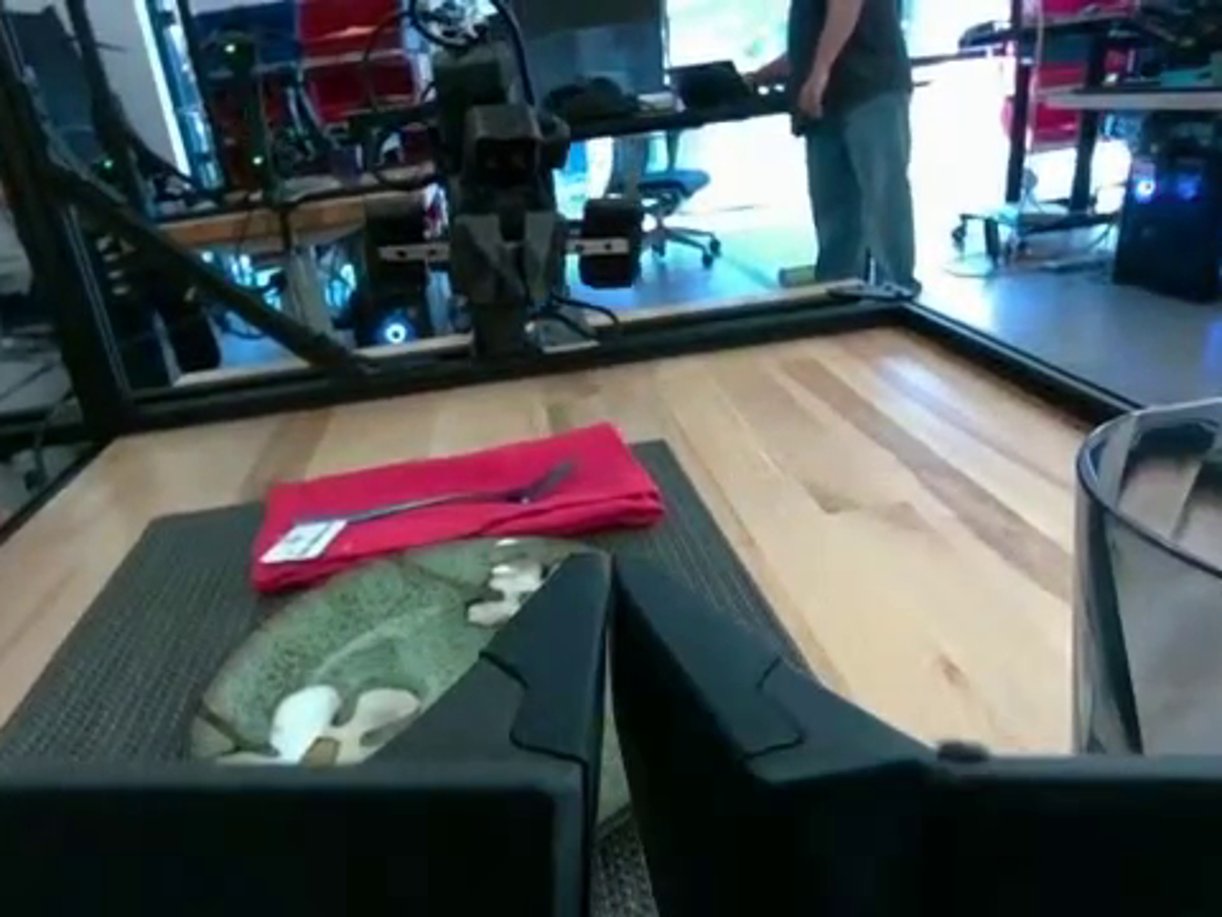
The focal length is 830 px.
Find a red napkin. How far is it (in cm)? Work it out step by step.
Position in the image: (609, 497)
Edges: (258, 540), (644, 471)
Size in the image = √((644 − 258)² + (540 − 471)²) = 392 px
Physical size ≈ 23.8 cm
Depth = focal length × physical size / size in the image = 830 × 23.8 / 392 = 50.4 cm
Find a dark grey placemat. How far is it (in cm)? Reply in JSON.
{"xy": [105, 711], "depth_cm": 38.4}
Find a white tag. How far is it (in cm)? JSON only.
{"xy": [304, 543], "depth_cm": 48.5}
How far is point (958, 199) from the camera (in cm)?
471.7
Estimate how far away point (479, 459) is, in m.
0.563
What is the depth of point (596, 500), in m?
0.485
